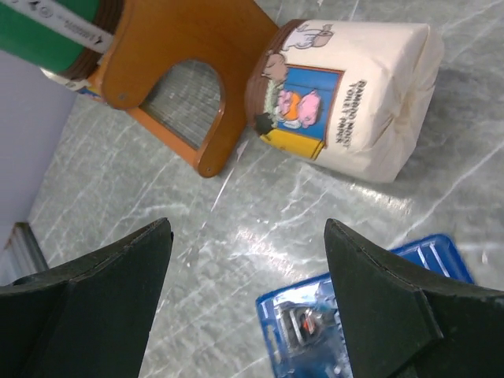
Gripper tips nearest to the end cream-and-brown-wrapped roll or the blue packet?
Answer:
end cream-and-brown-wrapped roll
